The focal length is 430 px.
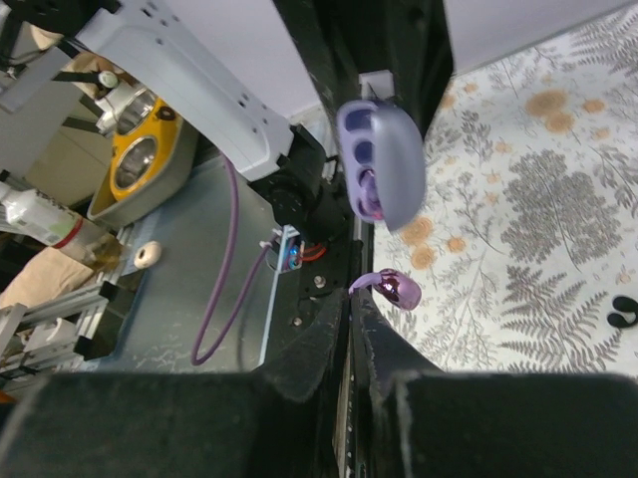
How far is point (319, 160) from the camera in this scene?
0.496 m

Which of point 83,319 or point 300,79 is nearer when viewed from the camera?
point 300,79

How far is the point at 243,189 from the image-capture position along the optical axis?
0.766m

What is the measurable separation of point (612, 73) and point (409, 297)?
1.608 feet

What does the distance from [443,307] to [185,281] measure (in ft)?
1.424

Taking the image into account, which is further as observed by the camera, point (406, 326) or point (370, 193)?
point (406, 326)

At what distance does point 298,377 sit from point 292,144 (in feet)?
1.372

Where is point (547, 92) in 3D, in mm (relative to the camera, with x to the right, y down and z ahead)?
(280, -181, 506)

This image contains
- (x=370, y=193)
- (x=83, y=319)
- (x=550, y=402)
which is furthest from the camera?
(x=83, y=319)

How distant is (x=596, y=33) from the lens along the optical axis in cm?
51.5

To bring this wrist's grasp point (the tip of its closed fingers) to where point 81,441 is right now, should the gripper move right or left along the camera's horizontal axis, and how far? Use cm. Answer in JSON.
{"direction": "left", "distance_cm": 2.8}

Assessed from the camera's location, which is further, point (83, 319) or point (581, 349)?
point (83, 319)

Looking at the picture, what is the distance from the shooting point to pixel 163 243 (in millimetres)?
811

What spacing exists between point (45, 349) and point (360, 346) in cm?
86.5

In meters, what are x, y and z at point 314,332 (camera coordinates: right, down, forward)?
(-0.001, 0.022, 0.102)

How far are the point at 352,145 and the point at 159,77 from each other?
0.244 m

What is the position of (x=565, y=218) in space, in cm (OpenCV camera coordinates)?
(24.1, -2.0, 40.2)

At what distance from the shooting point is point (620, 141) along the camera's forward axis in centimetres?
41.4

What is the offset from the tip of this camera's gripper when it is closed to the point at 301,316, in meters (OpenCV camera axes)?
(-0.031, 0.072, 0.369)

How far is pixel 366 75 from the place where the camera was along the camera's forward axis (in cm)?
25.7

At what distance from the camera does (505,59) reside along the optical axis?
58.1 centimetres

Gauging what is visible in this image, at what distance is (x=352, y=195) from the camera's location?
229mm

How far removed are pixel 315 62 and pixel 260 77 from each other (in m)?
0.585

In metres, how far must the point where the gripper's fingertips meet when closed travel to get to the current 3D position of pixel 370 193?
0.082

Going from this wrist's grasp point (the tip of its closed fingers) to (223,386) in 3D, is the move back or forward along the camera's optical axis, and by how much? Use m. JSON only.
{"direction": "back", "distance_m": 0.115}

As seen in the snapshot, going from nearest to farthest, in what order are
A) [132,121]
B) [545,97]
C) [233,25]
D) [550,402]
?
1. [550,402]
2. [545,97]
3. [233,25]
4. [132,121]

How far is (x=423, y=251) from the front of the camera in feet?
1.567
